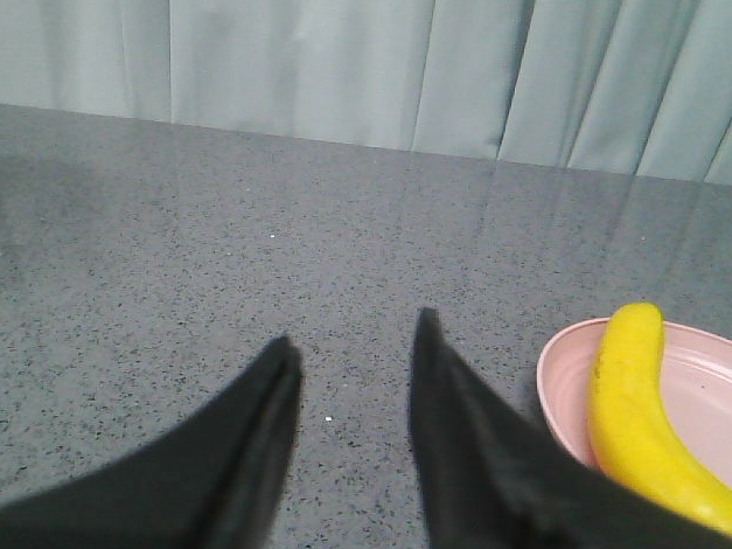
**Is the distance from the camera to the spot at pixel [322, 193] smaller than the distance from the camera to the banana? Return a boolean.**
False

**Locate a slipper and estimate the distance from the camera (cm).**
Not found

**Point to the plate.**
[562, 387]

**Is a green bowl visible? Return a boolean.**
False

